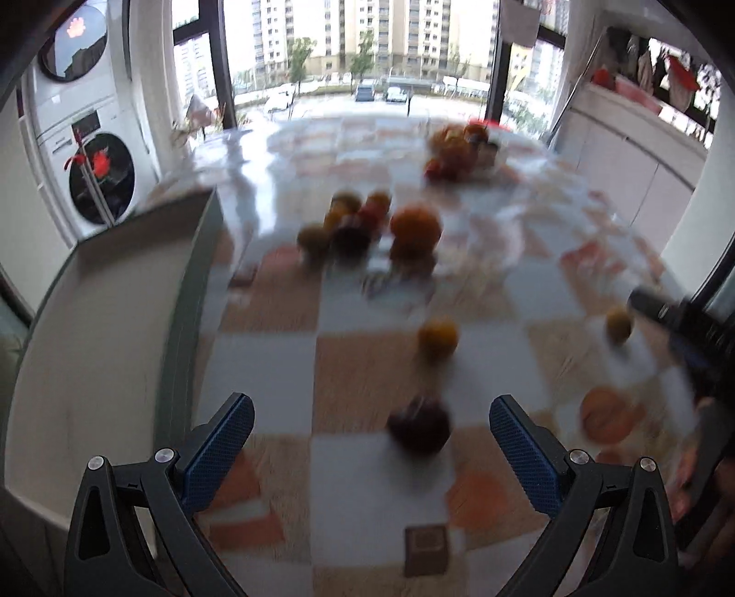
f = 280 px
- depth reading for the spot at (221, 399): 6 inches
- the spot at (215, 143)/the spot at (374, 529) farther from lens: The spot at (215, 143)
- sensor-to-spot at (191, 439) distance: 3 inches
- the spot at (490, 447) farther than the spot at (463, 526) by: 1 inch
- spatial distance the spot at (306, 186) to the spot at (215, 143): 18 inches
